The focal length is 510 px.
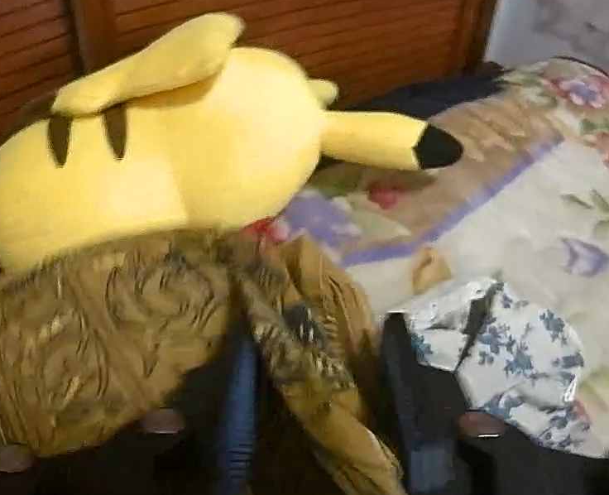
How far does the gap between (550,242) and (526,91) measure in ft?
1.186

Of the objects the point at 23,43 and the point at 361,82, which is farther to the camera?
the point at 361,82

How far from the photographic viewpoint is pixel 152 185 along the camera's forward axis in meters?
0.461

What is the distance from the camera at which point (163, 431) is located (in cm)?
7.6

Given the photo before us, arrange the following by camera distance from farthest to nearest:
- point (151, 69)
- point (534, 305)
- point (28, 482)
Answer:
point (534, 305), point (151, 69), point (28, 482)

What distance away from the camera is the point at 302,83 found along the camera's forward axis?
20.34 inches

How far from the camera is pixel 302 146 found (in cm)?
50.4

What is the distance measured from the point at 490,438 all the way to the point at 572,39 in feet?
6.243

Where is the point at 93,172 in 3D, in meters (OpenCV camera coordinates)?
(-0.195, -0.066, 0.439)

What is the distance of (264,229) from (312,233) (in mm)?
51

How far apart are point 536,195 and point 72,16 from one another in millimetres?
664

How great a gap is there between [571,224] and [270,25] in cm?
51.4

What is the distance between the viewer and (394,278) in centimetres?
53.3

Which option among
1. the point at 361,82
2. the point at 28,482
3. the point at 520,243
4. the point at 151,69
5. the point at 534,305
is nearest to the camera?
the point at 28,482

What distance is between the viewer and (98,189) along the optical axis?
1.437 feet

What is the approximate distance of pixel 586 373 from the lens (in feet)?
1.687

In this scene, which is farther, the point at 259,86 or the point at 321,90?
the point at 321,90

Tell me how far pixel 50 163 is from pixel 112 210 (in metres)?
0.075

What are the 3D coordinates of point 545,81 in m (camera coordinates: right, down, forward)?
(0.477, -0.319, 0.888)

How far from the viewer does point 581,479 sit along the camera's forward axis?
65mm

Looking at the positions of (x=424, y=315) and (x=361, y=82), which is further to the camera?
(x=361, y=82)

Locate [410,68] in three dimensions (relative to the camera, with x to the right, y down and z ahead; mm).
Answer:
(193, -322, 868)

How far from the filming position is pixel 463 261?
1.851ft
